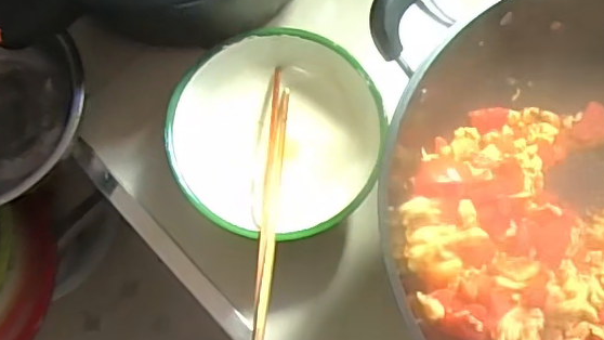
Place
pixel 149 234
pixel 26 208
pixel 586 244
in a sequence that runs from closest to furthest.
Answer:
1. pixel 586 244
2. pixel 149 234
3. pixel 26 208

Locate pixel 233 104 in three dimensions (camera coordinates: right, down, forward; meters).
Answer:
(-0.063, -0.060, 0.563)

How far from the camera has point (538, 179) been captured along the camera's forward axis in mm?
478

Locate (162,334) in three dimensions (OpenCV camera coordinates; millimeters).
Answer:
(-283, 334, 1233)

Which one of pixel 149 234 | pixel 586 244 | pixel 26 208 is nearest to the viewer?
pixel 586 244

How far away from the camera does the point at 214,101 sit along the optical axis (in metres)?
0.551

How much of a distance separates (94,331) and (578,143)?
1.064 m

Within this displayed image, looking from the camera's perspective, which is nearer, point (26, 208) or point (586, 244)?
point (586, 244)

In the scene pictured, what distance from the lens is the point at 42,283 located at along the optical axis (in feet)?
3.021

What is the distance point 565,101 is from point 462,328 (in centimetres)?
21.6

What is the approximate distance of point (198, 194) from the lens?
52.9 cm

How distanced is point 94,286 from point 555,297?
1043 mm

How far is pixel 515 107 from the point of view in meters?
0.505

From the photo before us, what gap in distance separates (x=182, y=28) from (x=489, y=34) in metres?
0.265

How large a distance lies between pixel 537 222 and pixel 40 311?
730mm

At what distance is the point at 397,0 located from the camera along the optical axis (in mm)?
415

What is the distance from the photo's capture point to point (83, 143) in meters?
0.612

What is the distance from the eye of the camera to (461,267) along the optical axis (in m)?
0.429

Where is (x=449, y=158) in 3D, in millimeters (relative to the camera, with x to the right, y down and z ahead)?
(110, -8, 453)

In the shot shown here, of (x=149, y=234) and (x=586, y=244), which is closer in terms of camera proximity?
(x=586, y=244)

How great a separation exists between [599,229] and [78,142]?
481 millimetres

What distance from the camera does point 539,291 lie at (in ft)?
1.373
